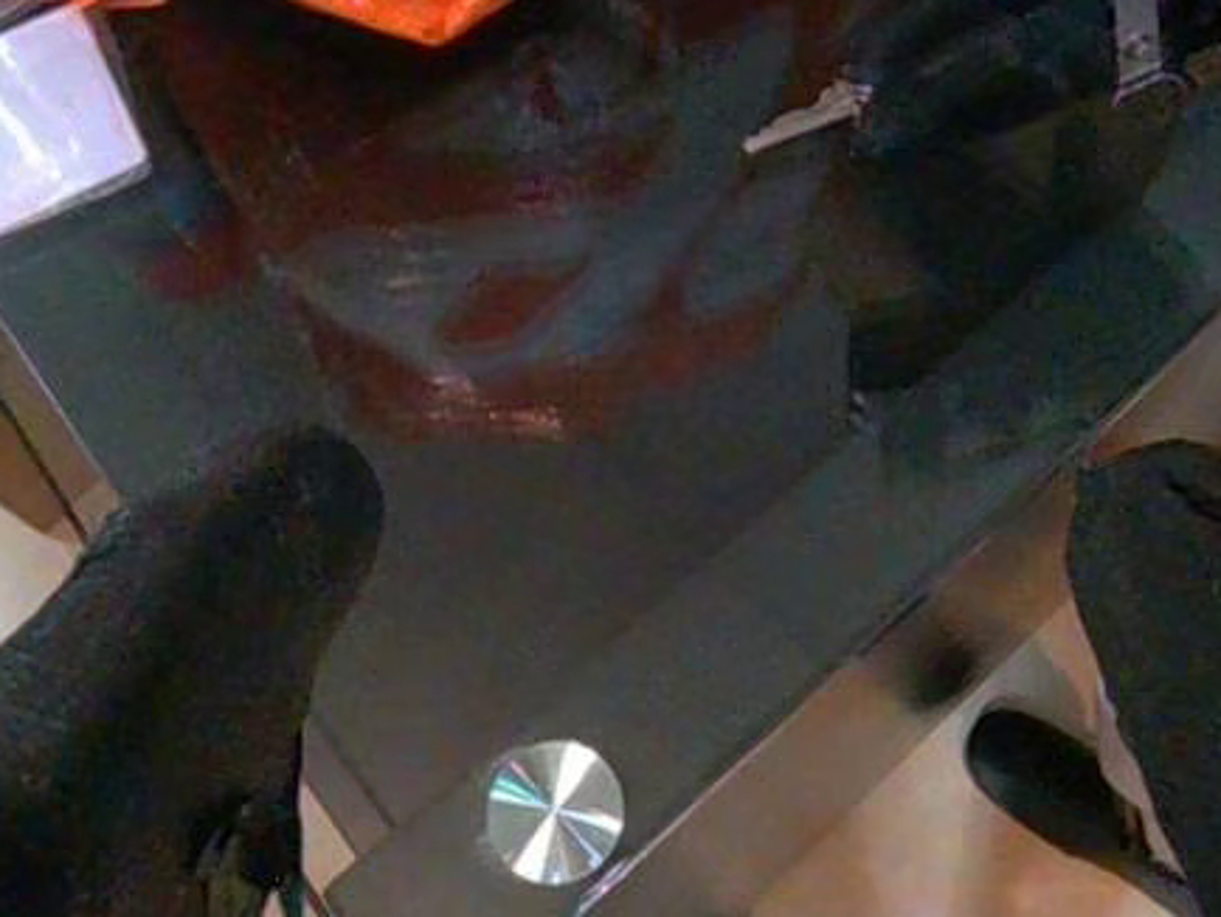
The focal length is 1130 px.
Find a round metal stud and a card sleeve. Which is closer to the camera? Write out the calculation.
Round metal stud: at (552, 811), depth ≈ 21.6 cm
Card sleeve: at (26, 133), depth ≈ 31.4 cm
Depths: 21.6 < 31.4
Answer: round metal stud
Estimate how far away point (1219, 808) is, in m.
0.079
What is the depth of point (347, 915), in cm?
21.1
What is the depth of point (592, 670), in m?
0.231
